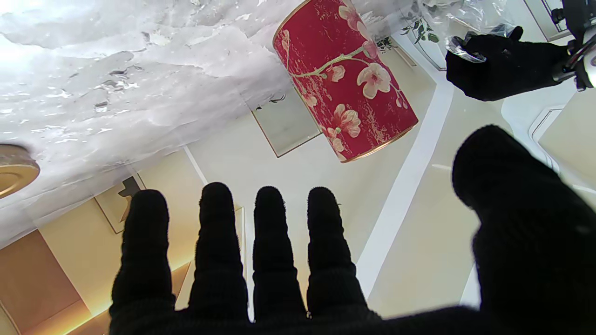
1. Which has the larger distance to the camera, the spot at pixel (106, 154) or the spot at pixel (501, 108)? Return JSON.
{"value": "spot at pixel (501, 108)"}
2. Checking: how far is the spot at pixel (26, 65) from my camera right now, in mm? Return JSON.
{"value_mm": 148}
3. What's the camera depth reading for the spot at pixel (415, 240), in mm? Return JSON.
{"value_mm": 576}
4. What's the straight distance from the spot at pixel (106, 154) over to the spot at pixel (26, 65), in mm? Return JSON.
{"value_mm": 191}
